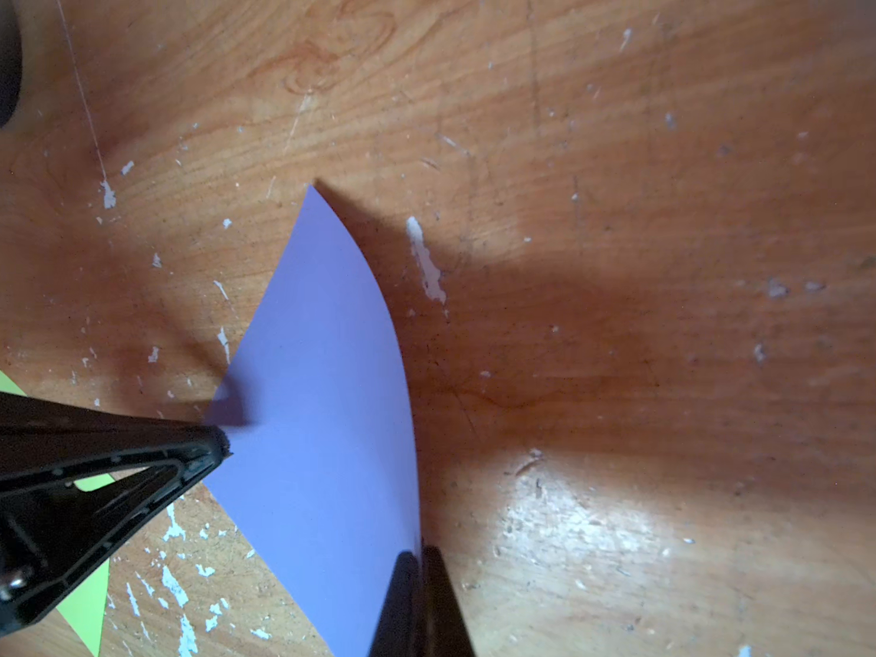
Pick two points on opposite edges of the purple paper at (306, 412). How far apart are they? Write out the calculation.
True size ≈ 16.4 cm
Edges: (294, 227), (322, 638)
Size in the image = √((322 − 294)² + (638 − 227)²) = 412 px
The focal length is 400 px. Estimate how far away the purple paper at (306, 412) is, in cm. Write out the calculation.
Depth = focal length × true size / size in the image = 400 × 16.4 / 412 = 15.9 cm
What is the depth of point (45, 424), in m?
0.136
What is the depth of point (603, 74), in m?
0.103
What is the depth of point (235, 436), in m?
0.181
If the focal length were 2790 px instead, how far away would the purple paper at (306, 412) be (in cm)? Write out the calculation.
Depth = focal length × true size / size in the image = 2790 × 16.4 / 412 = 111.1 cm
